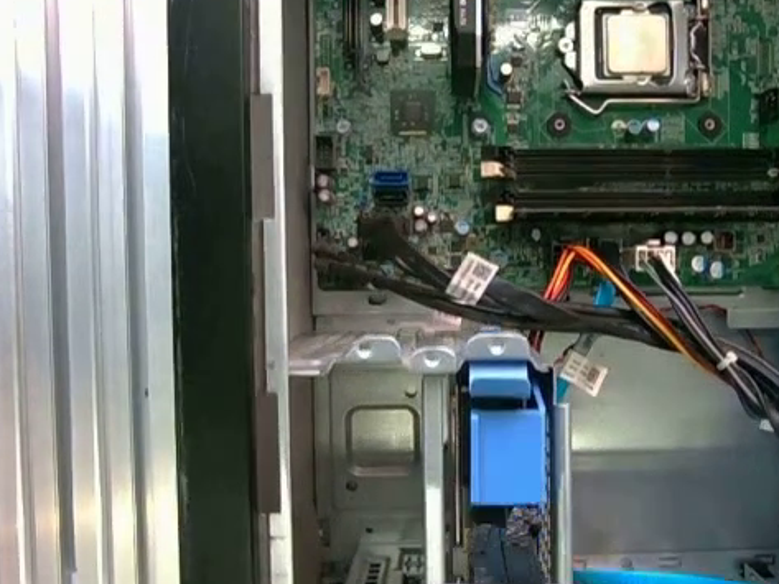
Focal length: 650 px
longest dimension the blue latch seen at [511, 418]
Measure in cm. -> 4.0 cm
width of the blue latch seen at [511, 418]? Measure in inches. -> 0.8 in
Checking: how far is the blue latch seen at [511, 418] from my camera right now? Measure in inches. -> 7.2 in
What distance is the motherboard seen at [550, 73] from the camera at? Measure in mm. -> 320 mm
